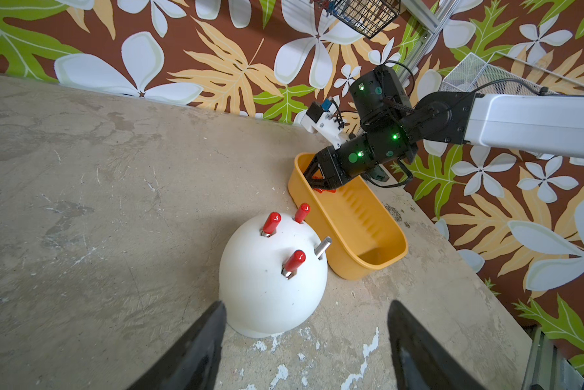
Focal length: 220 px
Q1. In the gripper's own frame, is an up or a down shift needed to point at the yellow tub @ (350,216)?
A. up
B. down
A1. B

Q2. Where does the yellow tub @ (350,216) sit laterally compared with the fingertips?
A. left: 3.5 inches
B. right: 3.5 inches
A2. B

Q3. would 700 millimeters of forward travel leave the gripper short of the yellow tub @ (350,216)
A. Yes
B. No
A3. B

